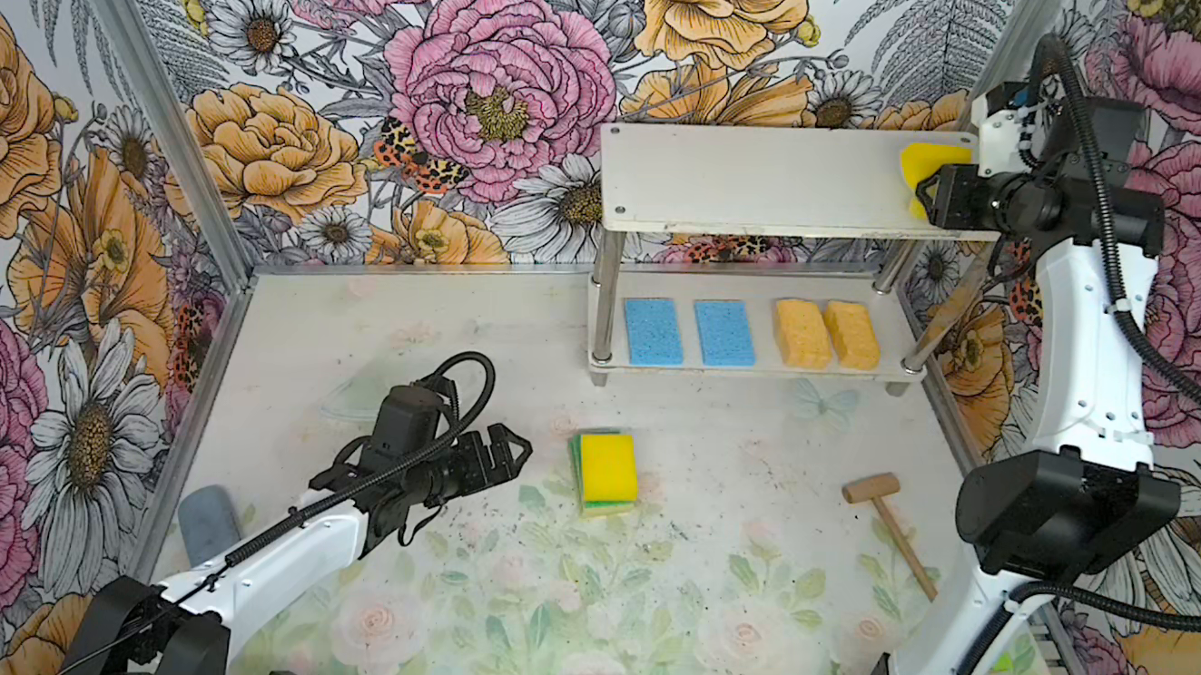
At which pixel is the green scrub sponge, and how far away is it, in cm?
(605, 463), 91.8 cm
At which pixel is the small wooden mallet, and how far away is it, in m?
(872, 486), 0.946 m
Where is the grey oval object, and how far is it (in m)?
(207, 524), 0.892 m
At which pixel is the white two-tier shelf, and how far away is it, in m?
(733, 254), 1.286 m
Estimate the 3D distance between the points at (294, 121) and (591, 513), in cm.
74.1
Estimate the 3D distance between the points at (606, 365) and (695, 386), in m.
0.158
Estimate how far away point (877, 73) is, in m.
1.007
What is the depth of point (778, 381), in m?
1.080
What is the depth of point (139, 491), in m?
0.974
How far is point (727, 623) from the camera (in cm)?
85.3
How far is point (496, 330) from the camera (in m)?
1.152
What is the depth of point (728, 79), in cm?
101.8
